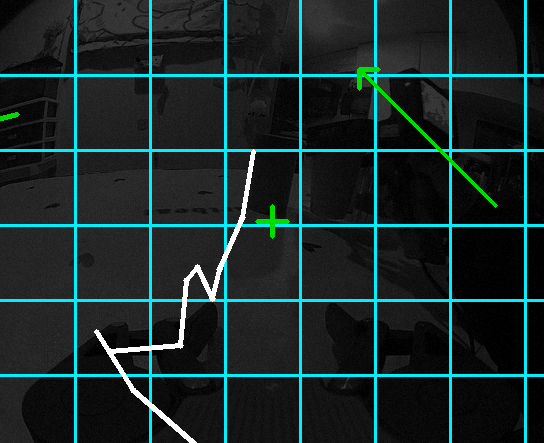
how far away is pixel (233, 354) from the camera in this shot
I'd say 0.144 metres.
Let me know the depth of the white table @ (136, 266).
About 0.209 metres.
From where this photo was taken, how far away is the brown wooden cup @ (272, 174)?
Looks like 0.365 metres.
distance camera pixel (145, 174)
I'd estimate 0.552 metres.
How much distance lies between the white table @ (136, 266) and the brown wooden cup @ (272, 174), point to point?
Close to 0.237 metres.
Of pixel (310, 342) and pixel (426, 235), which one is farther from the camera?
Pixel (426, 235) lies farther out.
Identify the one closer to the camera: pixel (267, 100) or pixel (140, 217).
Pixel (140, 217), it seems.
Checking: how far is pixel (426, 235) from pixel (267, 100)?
The distance is about 1.277 metres.
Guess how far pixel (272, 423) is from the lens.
It's roughly 0.047 metres from the lens.
